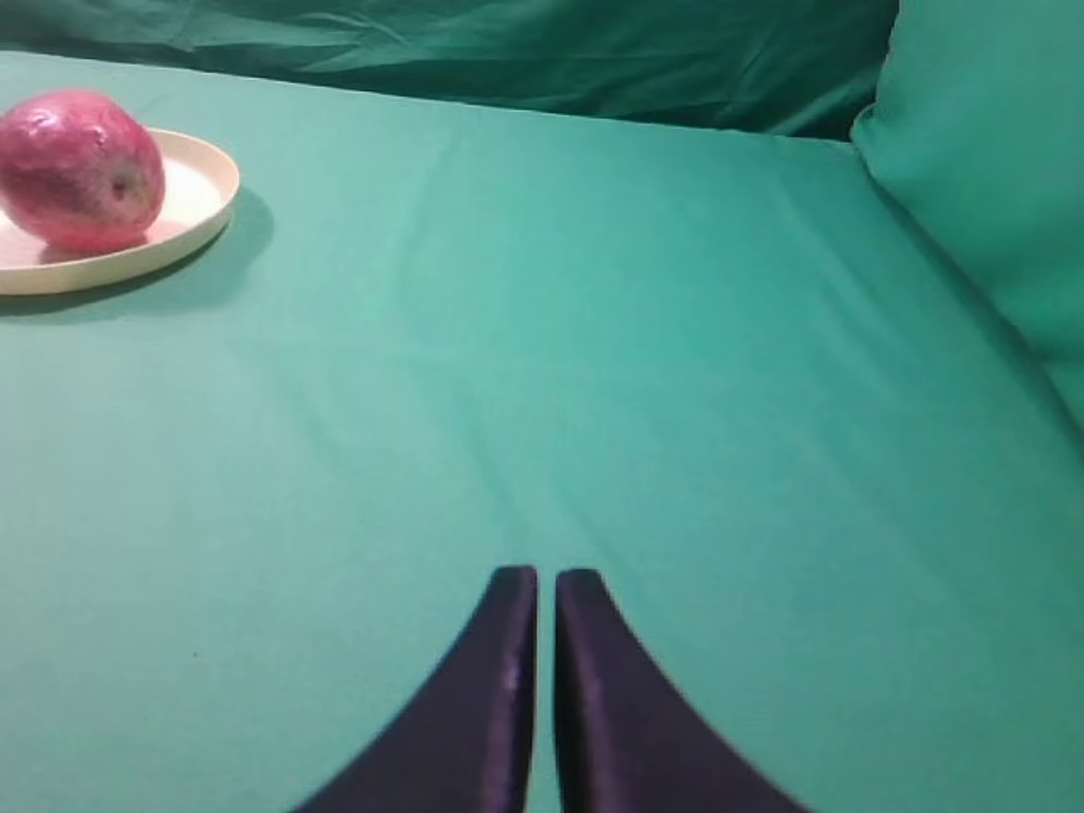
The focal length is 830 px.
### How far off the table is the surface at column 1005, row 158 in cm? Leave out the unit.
7.1

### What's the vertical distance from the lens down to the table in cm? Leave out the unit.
23.2

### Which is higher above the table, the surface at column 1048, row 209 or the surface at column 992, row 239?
surface at column 1048, row 209

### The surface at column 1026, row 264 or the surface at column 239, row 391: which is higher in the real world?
surface at column 1026, row 264

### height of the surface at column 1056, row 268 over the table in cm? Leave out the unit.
4.7

